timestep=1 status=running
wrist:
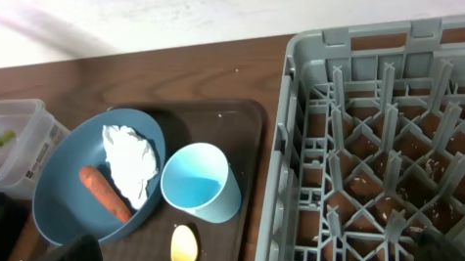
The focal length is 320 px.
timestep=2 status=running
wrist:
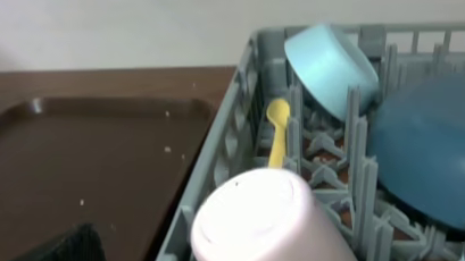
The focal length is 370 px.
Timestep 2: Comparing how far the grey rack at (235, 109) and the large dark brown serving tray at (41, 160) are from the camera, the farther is the large dark brown serving tray.
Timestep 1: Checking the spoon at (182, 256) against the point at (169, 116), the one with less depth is the spoon at (182, 256).
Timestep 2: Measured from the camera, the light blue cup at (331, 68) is 34 cm away.
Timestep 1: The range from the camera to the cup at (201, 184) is 39 cm.
